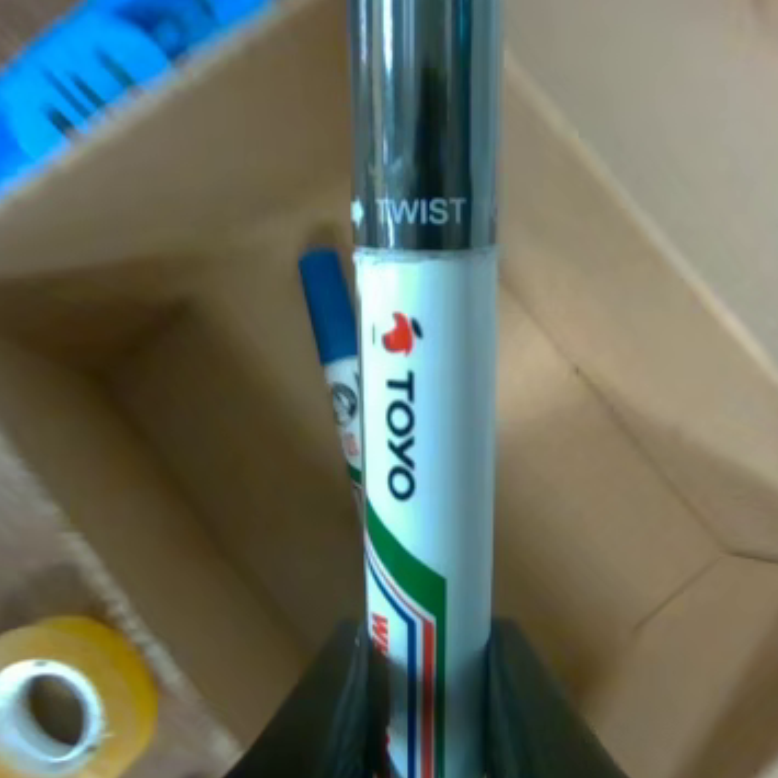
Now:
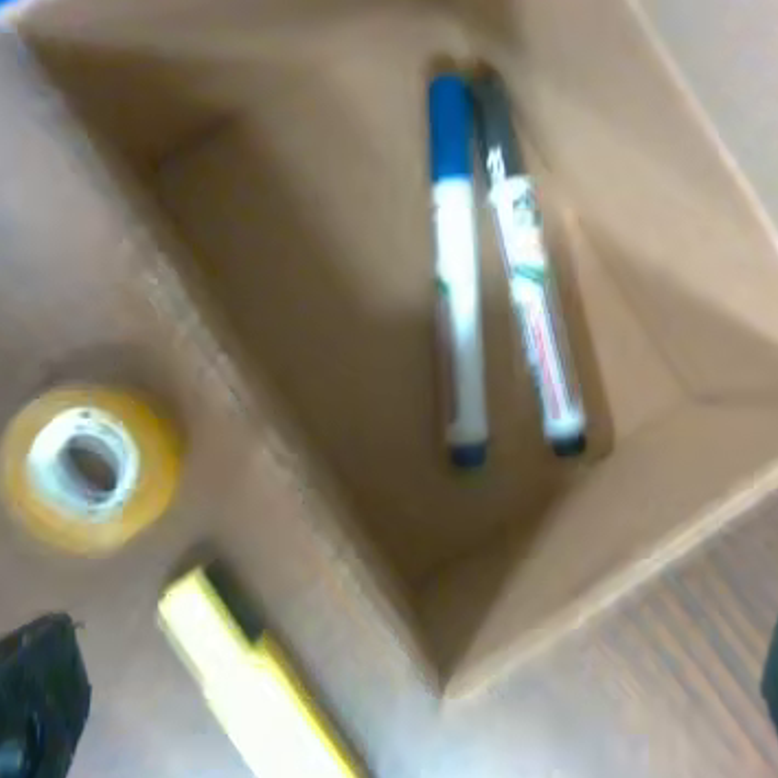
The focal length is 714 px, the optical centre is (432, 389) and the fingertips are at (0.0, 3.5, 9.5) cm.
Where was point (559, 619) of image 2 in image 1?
out of view
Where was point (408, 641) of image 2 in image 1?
out of view
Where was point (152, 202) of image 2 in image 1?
[97, 415]
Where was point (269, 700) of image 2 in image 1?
out of view
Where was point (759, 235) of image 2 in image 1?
out of view
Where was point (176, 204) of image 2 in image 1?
[135, 403]
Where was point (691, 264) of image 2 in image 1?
[706, 423]
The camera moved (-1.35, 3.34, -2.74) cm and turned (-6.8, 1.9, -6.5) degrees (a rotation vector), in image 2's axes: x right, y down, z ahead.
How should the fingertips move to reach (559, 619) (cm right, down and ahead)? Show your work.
Match in image 1: out of view, so can't triangulate
Estimated depth ≈ 17.3 cm
Right of the camera = (x - centre x) × depth / focal length = (559 - 432) × 17.3 / 714 = 3.1 cm
Down from the camera = (y - centre y) × depth / focal length = (619 - 389) × 17.3 / 714 = 5.6 cm
Offset = (right, down, depth) - fingertips = (3.1, 5.6, 17.3) - (0.0, 3.5, 9.5) = (3.1, 2.1, 7.8) cm
Is that point where the fingertips would close? no
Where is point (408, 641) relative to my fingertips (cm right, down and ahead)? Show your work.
Match in image 1: out of view, so can't triangulate
Estimated depth ≈ 17.7 cm
Right of the camera = (x - centre x) × depth / focal length = (408 - 432) × 17.7 / 714 = -0.6 cm
Down from the camera = (y - centre y) × depth / focal length = (641 - 389) × 17.7 / 714 = 6.2 cm
Offset = (right, down, depth) - fingertips = (-0.6, 6.2, 17.7) - (0.0, 3.5, 9.5) = (-0.6, 2.7, 8.2) cm
Is that point where the fingertips would close? no
